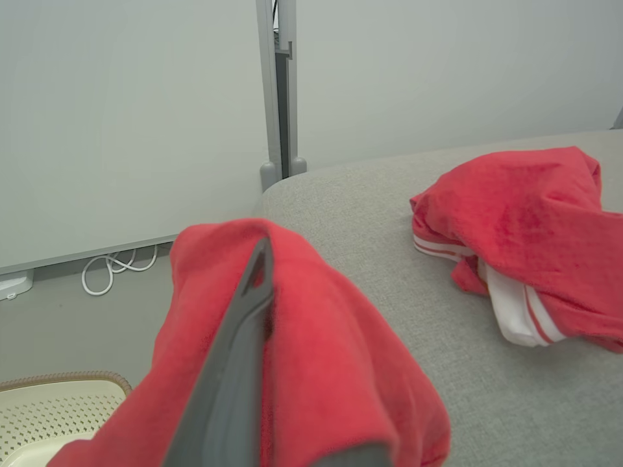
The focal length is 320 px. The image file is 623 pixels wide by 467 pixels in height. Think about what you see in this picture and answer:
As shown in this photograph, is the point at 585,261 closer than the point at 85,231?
Yes

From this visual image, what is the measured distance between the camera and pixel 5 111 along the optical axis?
54.0 cm

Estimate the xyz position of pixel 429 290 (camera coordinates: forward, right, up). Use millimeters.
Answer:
(284, 101, -49)

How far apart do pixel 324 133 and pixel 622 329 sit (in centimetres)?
69.3

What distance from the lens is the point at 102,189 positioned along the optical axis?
2.261 feet

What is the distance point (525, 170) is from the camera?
25.3cm

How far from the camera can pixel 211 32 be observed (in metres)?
0.588

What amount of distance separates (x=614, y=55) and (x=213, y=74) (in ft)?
3.550

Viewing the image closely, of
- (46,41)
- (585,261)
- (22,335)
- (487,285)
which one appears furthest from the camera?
(22,335)

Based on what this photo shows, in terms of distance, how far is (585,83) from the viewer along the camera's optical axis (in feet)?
3.037

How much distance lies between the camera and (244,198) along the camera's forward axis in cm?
82.7

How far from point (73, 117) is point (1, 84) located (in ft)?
0.421

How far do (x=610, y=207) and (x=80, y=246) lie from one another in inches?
39.34

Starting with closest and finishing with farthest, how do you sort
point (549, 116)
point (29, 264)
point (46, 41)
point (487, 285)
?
point (487, 285), point (46, 41), point (29, 264), point (549, 116)

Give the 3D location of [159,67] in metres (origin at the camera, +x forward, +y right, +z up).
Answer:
(0.592, -0.301, 0.328)

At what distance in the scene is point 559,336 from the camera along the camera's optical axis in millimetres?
195

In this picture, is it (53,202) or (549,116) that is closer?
(53,202)

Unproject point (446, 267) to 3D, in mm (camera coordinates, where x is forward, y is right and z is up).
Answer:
(301, 121, -31)

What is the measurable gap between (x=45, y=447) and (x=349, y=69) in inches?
36.38

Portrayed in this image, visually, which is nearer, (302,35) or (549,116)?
(302,35)

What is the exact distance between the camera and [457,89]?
82.3 centimetres

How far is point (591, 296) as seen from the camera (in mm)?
190

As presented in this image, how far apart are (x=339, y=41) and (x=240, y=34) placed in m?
0.209
